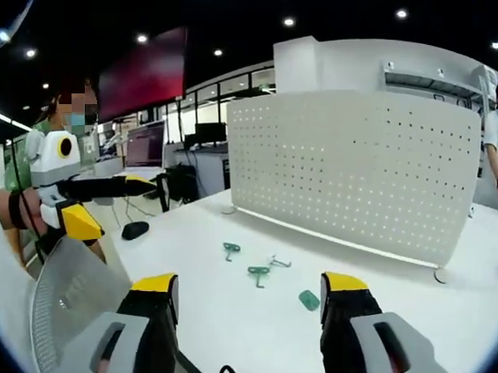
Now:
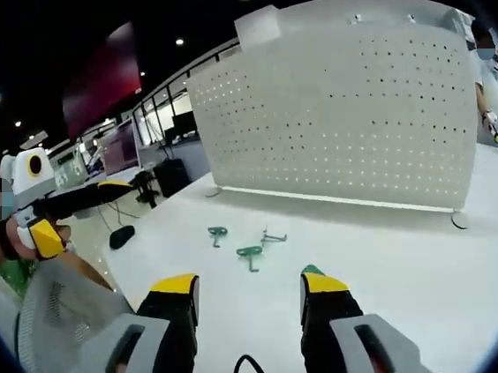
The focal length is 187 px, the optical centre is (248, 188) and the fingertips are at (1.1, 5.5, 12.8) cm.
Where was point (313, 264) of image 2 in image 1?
[310, 290]
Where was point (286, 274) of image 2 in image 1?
[288, 296]
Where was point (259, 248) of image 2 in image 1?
[267, 269]
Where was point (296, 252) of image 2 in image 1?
[297, 278]
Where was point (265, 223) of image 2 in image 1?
[273, 248]
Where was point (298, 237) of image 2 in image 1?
[301, 266]
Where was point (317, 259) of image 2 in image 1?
[315, 288]
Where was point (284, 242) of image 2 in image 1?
[288, 268]
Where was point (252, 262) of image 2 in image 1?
[259, 280]
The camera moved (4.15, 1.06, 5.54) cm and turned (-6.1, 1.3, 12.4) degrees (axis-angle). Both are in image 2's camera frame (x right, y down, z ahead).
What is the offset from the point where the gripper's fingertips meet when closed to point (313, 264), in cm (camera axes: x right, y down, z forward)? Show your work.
Match in image 1: (310, 290)
Lens distortion: too large to triangulate
Depth by eye ≈ 25.1 cm
Right of the camera ≈ 9.6 cm
Down from the camera ≈ 11.4 cm
From the fingertips = (right, down, depth) − fingertips = (9.6, 11.4, 25.1) − (1.1, 5.5, 12.8) = (8.5, 5.9, 12.3) cm
Between the fingers? no
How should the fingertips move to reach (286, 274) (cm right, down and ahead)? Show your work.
Match in image 1: (288, 296)
Lens distortion: too large to triangulate
Depth by eye ≈ 26.0 cm
Right of the camera ≈ 5.7 cm
Down from the camera ≈ 13.1 cm
From the fingertips = (right, down, depth) − fingertips = (5.7, 13.1, 26.0) − (1.1, 5.5, 12.8) = (4.6, 7.6, 13.2) cm
Between the fingers? no
